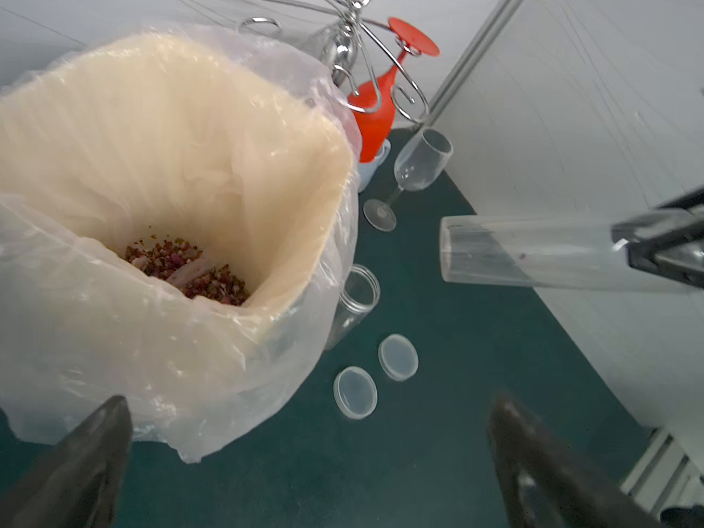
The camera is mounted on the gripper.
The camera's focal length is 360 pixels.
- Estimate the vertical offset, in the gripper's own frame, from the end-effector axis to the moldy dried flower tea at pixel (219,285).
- down 18.7 cm
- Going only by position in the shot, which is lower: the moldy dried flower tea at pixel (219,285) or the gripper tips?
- the gripper tips
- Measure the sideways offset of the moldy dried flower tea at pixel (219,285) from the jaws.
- left 11.0 cm
